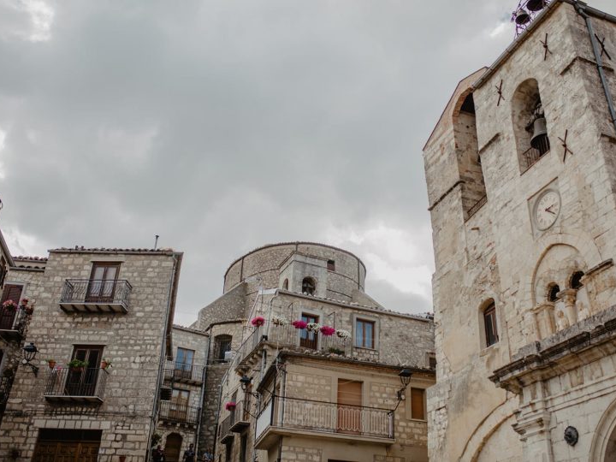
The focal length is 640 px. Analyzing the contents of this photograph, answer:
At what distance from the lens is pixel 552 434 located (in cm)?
769

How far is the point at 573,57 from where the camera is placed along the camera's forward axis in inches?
574

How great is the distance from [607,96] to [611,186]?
2651 millimetres

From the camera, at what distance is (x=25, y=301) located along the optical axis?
962 inches

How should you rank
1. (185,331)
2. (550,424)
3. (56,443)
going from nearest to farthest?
1. (550,424)
2. (56,443)
3. (185,331)

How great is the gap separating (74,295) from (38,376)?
2921 millimetres

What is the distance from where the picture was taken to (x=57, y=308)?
73.3ft

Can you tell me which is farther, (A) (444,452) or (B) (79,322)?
(B) (79,322)

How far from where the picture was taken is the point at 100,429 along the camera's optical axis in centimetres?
2032

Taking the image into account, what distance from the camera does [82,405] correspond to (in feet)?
67.7

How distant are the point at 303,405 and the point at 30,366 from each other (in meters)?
9.13

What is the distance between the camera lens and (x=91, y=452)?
65.9 ft

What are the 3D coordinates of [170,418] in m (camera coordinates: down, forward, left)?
(9.72, 33.19, 7.10)

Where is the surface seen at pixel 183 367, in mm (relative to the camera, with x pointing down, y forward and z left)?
(7652, 35939, 6975)

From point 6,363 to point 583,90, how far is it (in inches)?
858

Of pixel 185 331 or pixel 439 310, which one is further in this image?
pixel 185 331

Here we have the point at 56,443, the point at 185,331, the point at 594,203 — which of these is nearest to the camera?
the point at 594,203

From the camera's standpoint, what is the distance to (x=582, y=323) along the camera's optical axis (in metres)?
7.61

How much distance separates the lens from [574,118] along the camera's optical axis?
14056mm

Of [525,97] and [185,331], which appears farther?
[185,331]

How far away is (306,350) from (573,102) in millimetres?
12488

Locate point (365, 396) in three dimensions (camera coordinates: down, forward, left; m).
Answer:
(5.45, 20.96, -1.90)

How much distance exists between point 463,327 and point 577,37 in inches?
303
